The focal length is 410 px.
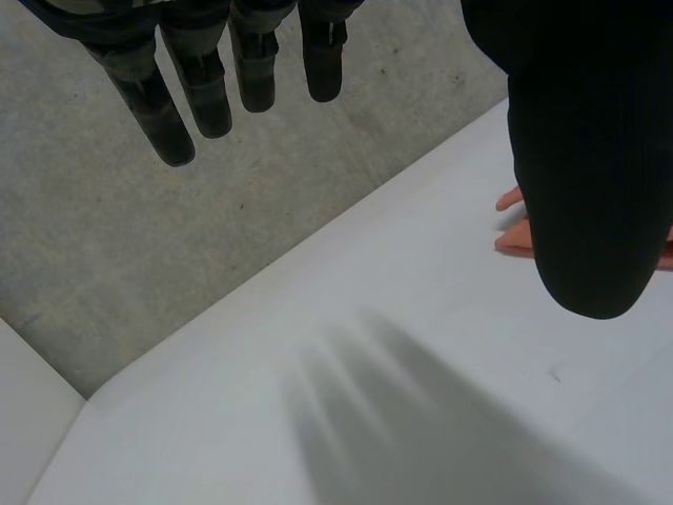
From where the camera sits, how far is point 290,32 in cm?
60.8

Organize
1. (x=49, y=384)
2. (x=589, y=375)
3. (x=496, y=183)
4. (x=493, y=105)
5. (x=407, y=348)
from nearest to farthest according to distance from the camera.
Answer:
(x=589, y=375)
(x=407, y=348)
(x=496, y=183)
(x=49, y=384)
(x=493, y=105)

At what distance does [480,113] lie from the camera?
0.712 metres

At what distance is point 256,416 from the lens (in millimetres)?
299

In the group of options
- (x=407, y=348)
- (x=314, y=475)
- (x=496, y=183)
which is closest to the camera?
(x=314, y=475)

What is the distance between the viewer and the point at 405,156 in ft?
2.263

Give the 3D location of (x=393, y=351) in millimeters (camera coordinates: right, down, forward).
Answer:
(38, 64, 275)

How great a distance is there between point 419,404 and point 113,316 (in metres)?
0.537

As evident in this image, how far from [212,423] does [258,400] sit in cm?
4.5

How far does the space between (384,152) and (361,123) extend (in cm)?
6.0

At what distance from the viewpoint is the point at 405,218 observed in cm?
48.4

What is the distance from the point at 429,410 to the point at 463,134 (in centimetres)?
55.4

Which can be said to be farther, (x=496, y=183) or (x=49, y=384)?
(x=49, y=384)

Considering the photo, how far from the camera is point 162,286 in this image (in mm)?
619

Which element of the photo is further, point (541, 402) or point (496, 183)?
point (496, 183)

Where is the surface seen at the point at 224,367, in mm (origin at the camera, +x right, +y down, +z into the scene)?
(-111, 110, 407)

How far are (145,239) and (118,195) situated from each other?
2.82 inches

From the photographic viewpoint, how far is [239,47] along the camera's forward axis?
0.536ft

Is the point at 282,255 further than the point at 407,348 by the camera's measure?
Yes

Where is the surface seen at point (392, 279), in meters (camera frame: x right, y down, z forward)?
(0.049, 0.021, 0.367)

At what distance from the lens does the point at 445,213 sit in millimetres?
430

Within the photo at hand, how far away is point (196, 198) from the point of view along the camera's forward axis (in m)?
0.611

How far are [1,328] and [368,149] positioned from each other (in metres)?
0.578
